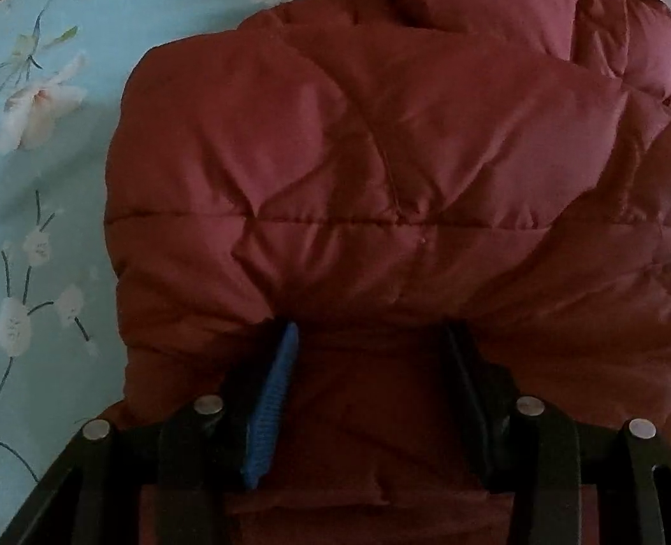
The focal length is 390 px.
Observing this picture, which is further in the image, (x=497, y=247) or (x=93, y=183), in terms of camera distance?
(x=93, y=183)

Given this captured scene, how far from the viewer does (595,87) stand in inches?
4.10

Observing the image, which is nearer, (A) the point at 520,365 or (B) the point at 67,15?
(A) the point at 520,365

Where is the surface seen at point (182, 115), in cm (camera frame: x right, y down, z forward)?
(-4.4, -4.2, 9.8)

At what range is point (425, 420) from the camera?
99 mm

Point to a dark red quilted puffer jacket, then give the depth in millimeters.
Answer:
(419,169), 99 millimeters

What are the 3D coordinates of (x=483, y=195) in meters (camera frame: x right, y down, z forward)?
(0.040, -0.021, 0.100)

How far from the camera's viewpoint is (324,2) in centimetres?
16.2

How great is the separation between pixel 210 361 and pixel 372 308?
0.048 m

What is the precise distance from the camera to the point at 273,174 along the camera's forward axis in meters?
0.100

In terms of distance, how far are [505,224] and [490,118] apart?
31 mm

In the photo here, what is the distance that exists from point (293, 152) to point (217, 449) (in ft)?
0.244

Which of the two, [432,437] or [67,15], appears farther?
[67,15]

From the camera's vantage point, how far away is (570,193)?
4.13 inches

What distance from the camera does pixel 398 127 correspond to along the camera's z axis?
0.099 m

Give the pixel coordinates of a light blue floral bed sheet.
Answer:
(5,144)

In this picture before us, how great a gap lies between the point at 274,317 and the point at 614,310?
0.105m

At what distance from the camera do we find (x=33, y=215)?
0.161 metres

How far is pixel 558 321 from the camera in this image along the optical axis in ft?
0.341
